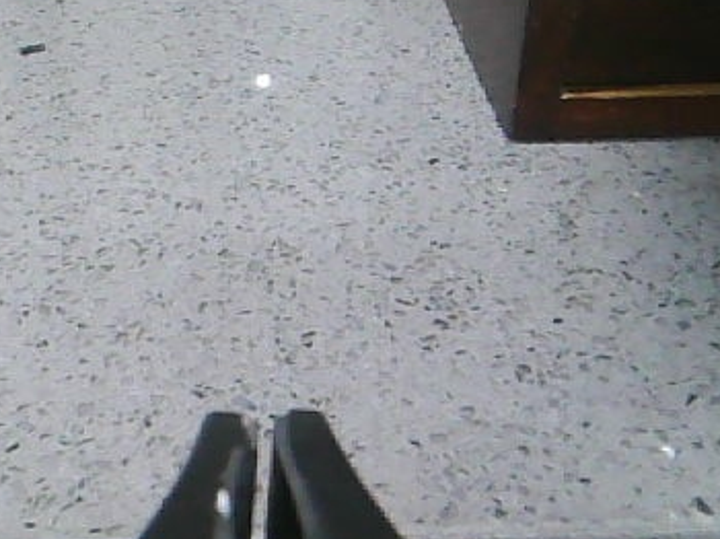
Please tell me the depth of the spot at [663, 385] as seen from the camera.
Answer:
19.9 centimeters
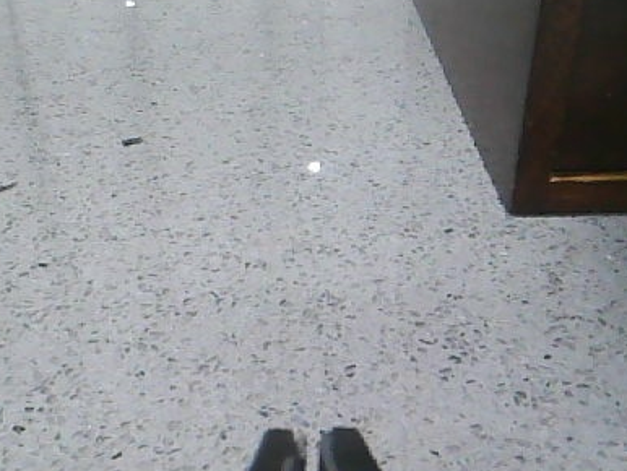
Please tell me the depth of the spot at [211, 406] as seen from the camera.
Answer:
19.4 centimeters
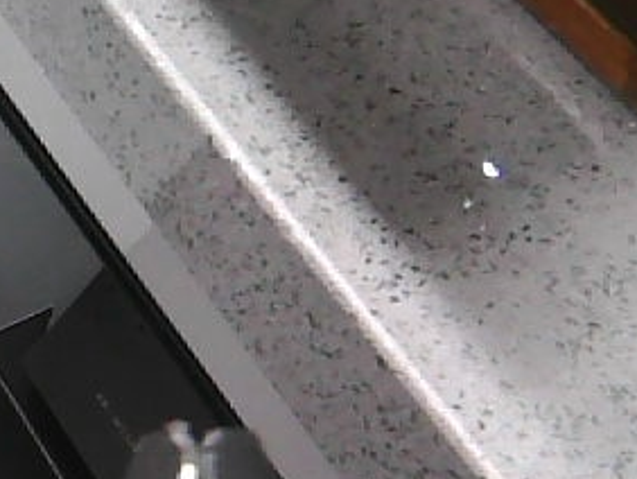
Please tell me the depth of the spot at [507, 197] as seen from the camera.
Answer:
26.9 centimeters
